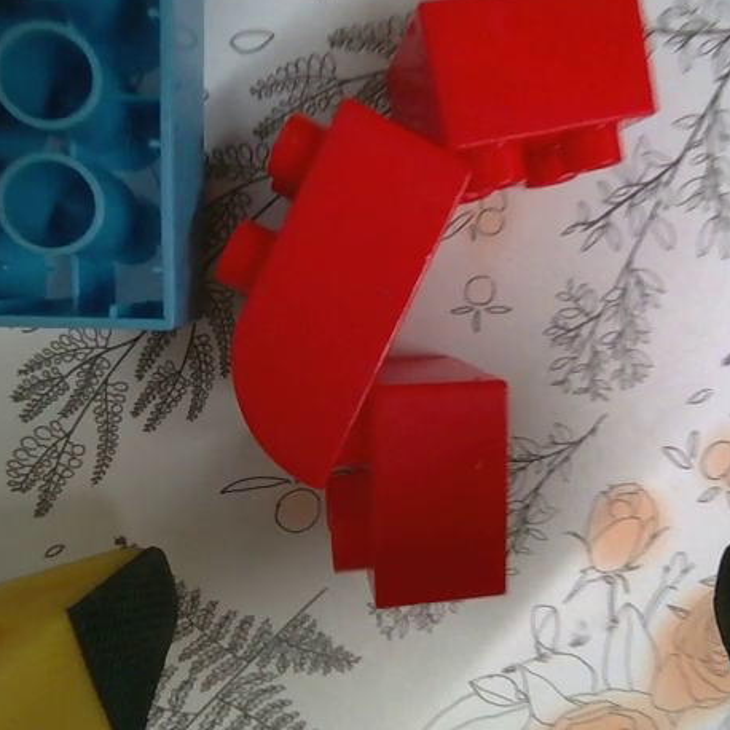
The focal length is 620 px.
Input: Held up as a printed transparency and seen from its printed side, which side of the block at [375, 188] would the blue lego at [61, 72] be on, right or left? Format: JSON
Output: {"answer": "left"}
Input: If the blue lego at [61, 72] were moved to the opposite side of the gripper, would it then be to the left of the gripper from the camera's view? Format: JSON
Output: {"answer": "no"}
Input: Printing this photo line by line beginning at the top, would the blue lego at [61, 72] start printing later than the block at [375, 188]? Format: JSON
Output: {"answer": "no"}
